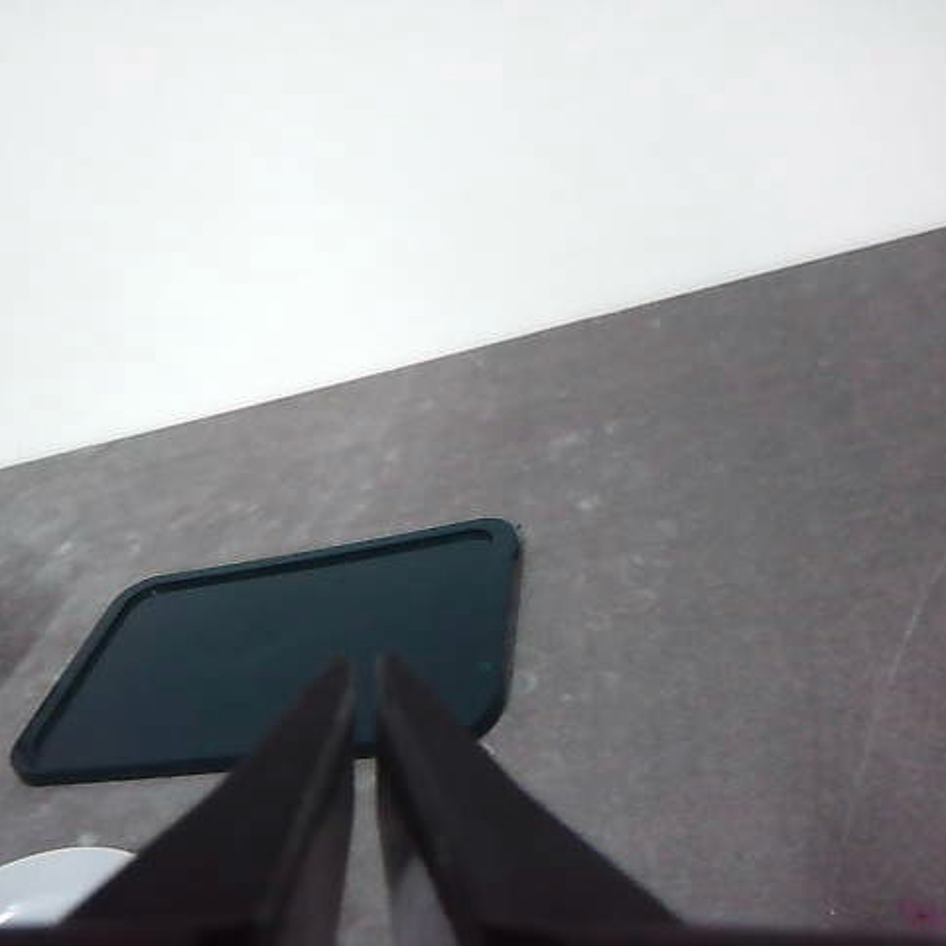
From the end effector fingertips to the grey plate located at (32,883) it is 33 cm.
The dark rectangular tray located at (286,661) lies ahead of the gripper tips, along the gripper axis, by 29 cm.
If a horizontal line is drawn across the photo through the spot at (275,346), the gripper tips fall below it.
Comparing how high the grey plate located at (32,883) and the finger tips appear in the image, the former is lower.
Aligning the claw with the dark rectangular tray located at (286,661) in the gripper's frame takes 4 cm left and 19 cm down.
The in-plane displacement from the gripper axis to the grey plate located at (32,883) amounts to 14 cm left and 23 cm down.
